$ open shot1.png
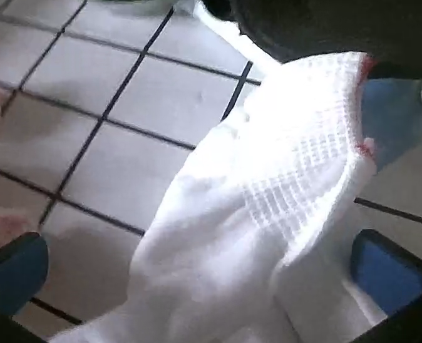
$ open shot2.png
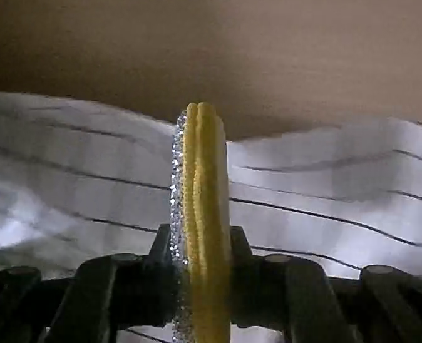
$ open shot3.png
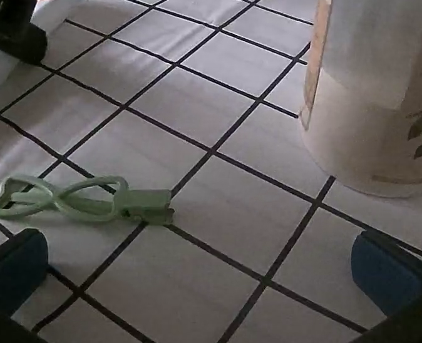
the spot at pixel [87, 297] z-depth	0.143 meters
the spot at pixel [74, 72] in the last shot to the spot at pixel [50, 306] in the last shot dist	0.120 meters
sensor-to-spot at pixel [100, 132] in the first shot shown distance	0.186 meters
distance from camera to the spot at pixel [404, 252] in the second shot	0.339 meters
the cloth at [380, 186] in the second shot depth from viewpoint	0.324 meters
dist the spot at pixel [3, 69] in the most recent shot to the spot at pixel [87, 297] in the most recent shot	0.119 meters
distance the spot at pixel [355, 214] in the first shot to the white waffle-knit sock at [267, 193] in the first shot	0.037 meters
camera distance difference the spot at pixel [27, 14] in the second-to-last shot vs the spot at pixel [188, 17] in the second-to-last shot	0.051 meters
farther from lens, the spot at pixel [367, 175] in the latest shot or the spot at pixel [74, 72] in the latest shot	The spot at pixel [74, 72] in the latest shot
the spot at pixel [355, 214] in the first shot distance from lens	0.158 meters
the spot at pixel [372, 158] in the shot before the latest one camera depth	0.308 meters
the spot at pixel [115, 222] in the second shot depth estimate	0.395 meters
